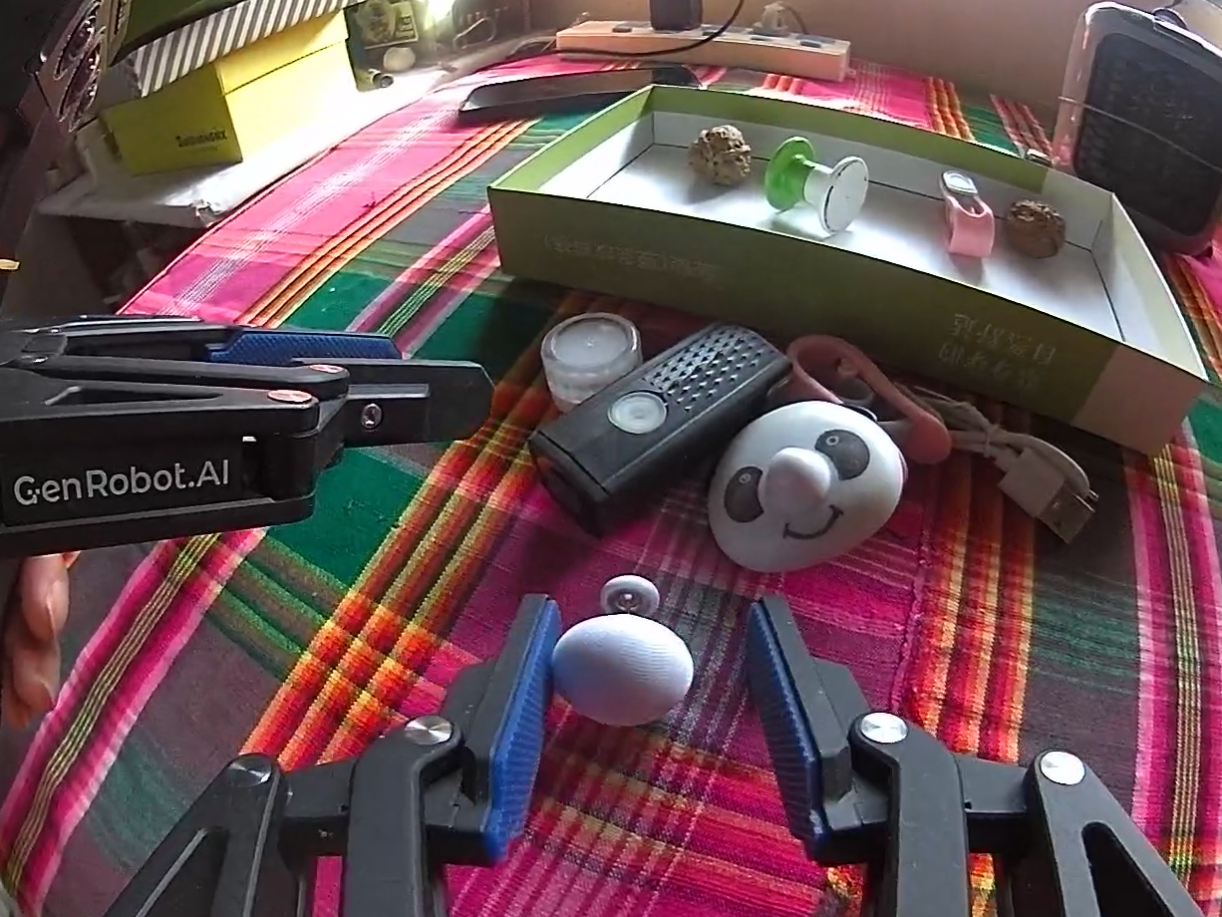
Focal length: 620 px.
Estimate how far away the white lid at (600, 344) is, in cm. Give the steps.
Real span ~ 2.8 cm
Opposite edges: (546, 377), (633, 324)
Span in the image = sqrt((633 - 546)**2 + (377 - 324)**2) = 102 px
Distance = focal length * real span / span in the image = 620 * 2.8 / 102 = 17.0 cm
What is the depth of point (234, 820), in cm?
5.3
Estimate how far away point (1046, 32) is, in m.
0.39
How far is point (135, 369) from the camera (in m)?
0.08
